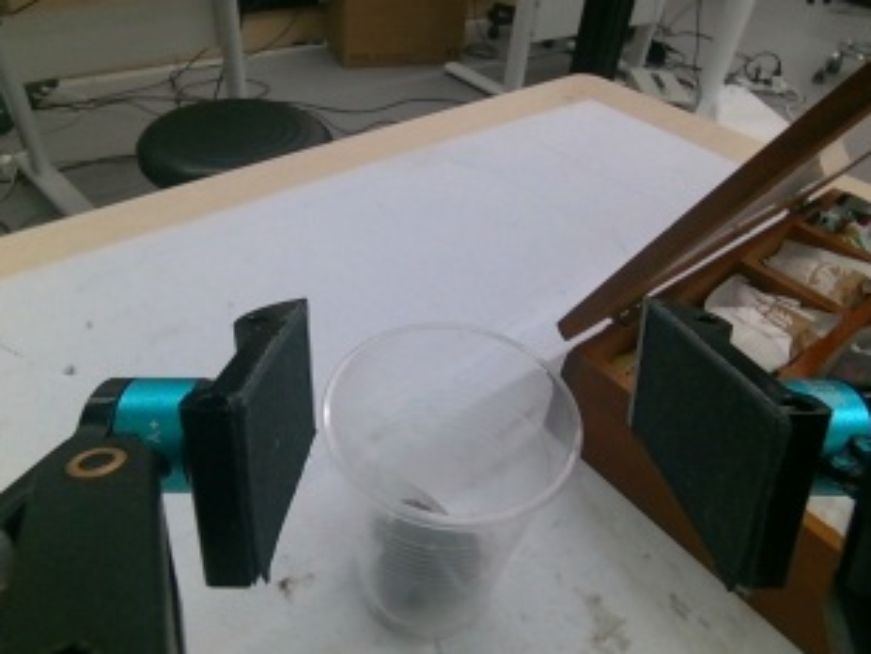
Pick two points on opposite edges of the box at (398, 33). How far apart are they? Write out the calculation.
Real size ≈ 55.2 cm
Opposite edges: (328, 33), (463, 33)
Size in pixels = 463 − 328 = 135 px
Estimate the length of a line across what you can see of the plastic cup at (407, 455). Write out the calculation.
Real size ≈ 6.2 cm
Opposite edges: (325, 403), (523, 529)
Size in pixels = √((523 − 325)² + (529 − 403)²) = 235 px
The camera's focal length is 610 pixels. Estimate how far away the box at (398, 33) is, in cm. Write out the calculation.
Distance from the camera = focal length × real size ÷ size in pixels = 610 × 55.2 ÷ 135 = 249.4 cm
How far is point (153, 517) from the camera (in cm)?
6.1
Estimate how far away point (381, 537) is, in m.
0.160
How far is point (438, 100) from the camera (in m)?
2.280
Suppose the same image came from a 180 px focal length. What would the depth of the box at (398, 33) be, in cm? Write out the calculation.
Distance from the camera = focal length × real size ÷ size in pixels = 180 × 55.2 ÷ 135 = 73.6 cm
